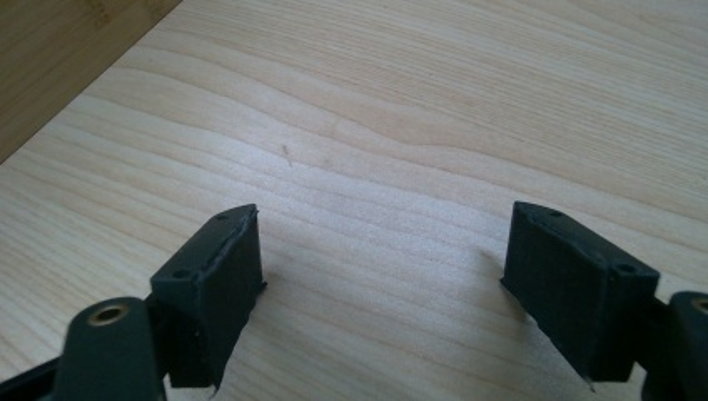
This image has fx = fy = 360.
the depth at point (648, 42)?
The depth of point (648, 42) is 154 millimetres.
what is distance of point (30, 136) to the camera
Point (30, 136) has a depth from the camera of 127 millimetres.
Point (376, 77) — depth?
Along the camera's viewing axis, point (376, 77) is 143 millimetres out.
Not the pixel distance, the real one: how far is point (216, 146) from point (30, 136)?
The distance separating point (216, 146) and point (30, 136) is roughly 66 millimetres.
How long would a straight line from point (144, 104) to point (376, 77) be?
The estimated distance from point (376, 77) to point (144, 104) is 89 millimetres.
I want to know how far point (126, 121) is from the camera.
Point (126, 121) lies at roughly 132 millimetres from the camera.
